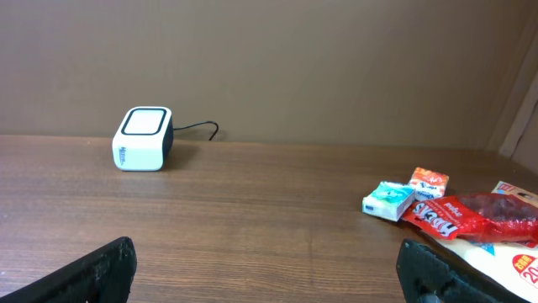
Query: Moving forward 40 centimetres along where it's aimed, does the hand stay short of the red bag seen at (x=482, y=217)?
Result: No.
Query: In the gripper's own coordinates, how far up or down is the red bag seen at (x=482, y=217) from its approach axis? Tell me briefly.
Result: It's 13.4 centimetres down.
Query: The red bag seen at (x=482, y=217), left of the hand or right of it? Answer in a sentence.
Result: For alignment with the red bag seen at (x=482, y=217), the direction of travel is right.
